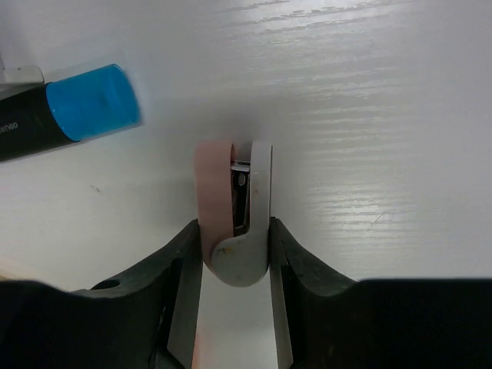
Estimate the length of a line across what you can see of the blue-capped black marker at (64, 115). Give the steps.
Actual size ≈ 2.6 cm
Opposite edges: (54, 82), (72, 142)
Size in pixels = sqrt((72 - 54)^2 + (142 - 82)^2) = 63 px
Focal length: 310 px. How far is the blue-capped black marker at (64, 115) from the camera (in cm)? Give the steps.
Distance from the camera = focal length * actual size / size in pixels = 310 * 2.6 / 63 = 12.8 cm
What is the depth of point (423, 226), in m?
0.157
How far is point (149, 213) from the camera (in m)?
0.162
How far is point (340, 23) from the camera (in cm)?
12.6
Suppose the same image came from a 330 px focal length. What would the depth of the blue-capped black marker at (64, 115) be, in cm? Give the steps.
Distance from the camera = focal length * actual size / size in pixels = 330 * 2.6 / 63 = 13.6 cm
